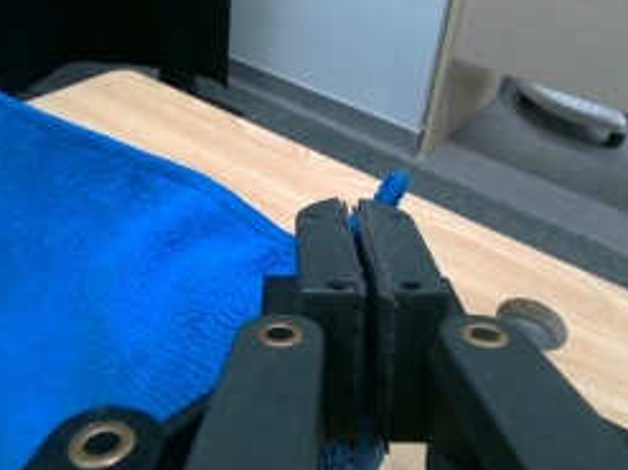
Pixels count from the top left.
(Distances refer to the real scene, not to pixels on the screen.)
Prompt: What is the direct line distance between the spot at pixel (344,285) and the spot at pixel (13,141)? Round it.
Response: 6 inches

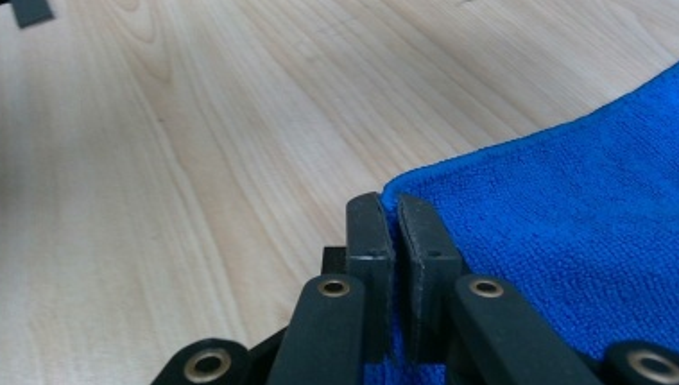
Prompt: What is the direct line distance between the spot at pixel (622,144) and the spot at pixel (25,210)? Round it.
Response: 9 inches

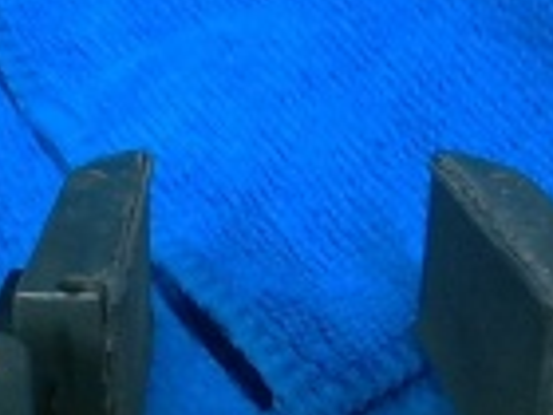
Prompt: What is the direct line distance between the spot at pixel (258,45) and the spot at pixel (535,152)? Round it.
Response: 2 inches

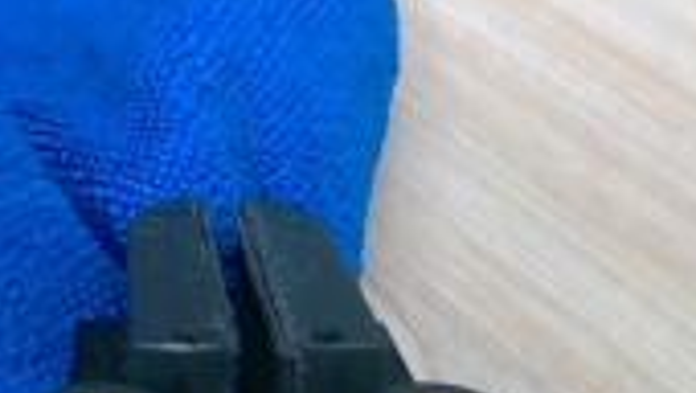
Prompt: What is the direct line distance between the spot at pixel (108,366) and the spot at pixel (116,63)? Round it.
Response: 3 inches

